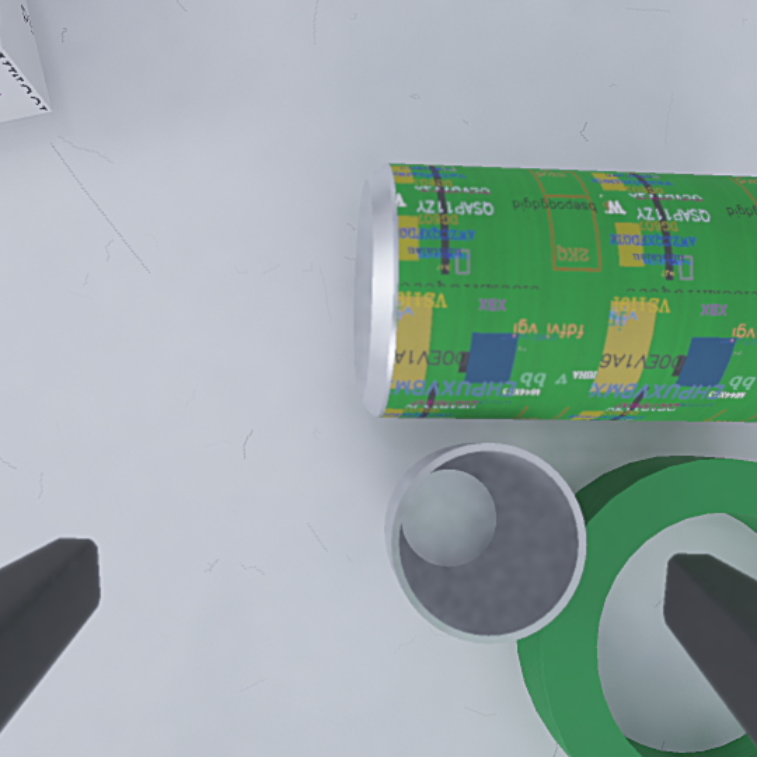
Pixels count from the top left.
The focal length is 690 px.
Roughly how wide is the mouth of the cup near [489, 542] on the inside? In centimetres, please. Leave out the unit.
4

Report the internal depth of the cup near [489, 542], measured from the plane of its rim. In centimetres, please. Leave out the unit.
5

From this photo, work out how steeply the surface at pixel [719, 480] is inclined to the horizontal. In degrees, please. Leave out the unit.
0

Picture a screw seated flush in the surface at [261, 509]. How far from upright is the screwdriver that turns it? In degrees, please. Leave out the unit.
0

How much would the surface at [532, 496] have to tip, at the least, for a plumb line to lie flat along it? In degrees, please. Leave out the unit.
8

